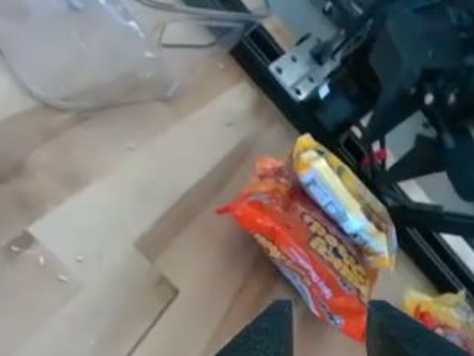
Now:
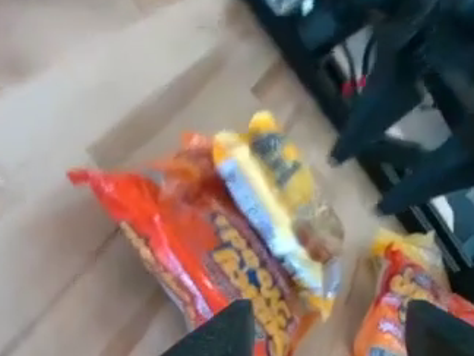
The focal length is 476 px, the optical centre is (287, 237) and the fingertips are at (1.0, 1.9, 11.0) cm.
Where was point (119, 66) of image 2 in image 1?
[161, 166]
